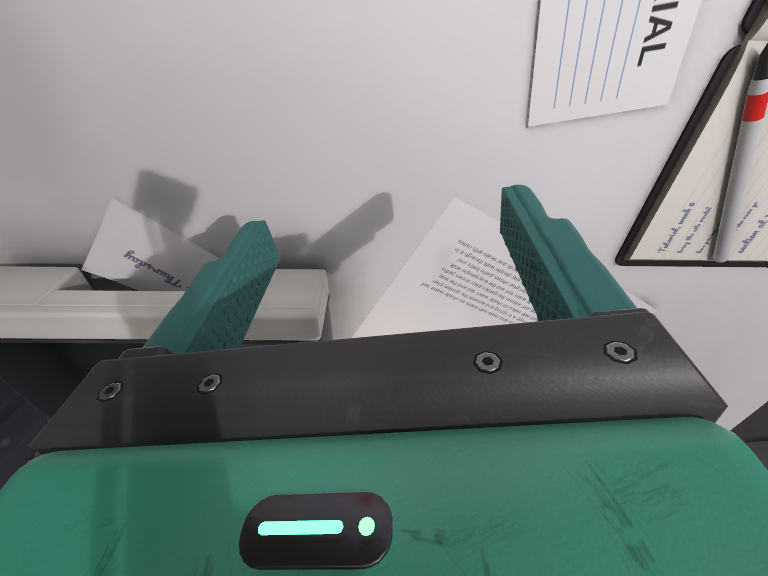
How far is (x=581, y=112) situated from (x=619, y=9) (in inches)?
1.81

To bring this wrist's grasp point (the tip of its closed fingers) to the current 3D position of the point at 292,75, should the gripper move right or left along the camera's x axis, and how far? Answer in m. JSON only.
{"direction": "left", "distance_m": 0.049}

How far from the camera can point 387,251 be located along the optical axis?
266mm

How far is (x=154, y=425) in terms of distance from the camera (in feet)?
0.20

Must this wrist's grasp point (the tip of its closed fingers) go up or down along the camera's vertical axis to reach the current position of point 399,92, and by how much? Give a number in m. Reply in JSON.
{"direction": "up", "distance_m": 0.082}

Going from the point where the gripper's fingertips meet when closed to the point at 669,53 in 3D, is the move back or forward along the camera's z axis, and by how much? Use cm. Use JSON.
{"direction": "forward", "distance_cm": 3.3}

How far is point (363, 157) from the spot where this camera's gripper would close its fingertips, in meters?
0.09

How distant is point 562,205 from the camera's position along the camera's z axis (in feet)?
0.79

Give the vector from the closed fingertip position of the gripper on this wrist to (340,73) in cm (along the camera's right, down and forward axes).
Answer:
(-2.3, -8.9, 4.1)

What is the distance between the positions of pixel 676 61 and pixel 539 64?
71 mm

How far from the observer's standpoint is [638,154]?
22.0cm

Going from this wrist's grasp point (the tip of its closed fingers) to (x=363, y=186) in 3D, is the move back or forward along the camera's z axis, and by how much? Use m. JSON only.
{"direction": "forward", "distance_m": 0.082}

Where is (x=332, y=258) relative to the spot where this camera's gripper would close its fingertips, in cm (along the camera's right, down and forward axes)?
(-3.8, 0.4, 12.0)

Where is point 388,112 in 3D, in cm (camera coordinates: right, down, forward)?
(0.3, -10.1, 20.4)

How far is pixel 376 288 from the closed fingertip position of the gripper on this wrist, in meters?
0.14

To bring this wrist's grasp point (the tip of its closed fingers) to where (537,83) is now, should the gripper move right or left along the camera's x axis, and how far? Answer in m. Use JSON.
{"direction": "right", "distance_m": 0.084}

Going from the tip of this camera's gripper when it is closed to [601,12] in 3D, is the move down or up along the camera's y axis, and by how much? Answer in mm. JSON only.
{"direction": "up", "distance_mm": 107}

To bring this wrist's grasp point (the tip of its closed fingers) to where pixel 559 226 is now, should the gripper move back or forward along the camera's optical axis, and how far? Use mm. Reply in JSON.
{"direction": "back", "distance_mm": 41}

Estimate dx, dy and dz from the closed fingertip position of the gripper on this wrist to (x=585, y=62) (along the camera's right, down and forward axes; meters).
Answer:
(0.106, -0.091, 0.036)
